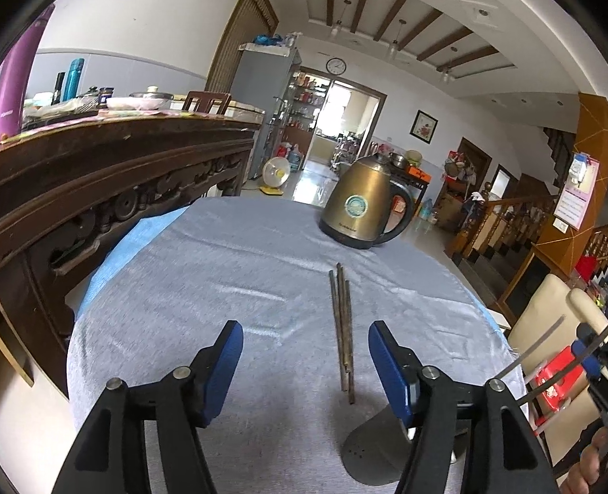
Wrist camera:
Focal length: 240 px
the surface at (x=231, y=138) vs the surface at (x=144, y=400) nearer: The surface at (x=144, y=400)
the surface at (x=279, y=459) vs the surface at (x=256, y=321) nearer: The surface at (x=279, y=459)
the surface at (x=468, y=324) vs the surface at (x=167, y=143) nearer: The surface at (x=167, y=143)
